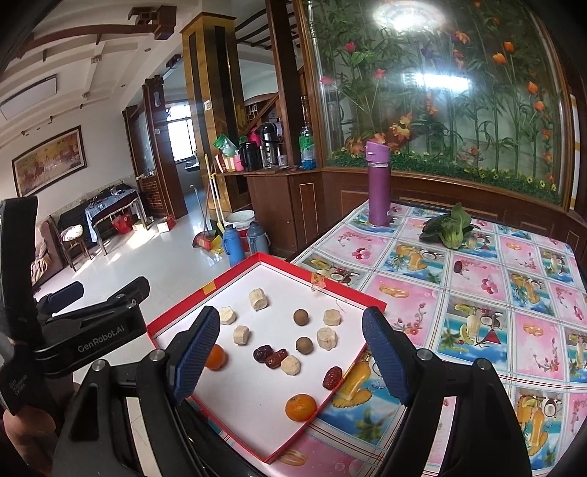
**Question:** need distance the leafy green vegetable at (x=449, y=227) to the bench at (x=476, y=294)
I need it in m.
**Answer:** approximately 0.165m

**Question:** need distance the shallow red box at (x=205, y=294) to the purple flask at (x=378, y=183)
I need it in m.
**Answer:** approximately 0.472m

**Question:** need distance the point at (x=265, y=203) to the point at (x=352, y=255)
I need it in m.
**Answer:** approximately 1.365m

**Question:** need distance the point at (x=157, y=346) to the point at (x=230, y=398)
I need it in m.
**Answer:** approximately 0.140m

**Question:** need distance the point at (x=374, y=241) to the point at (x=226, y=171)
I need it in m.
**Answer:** approximately 1.726m

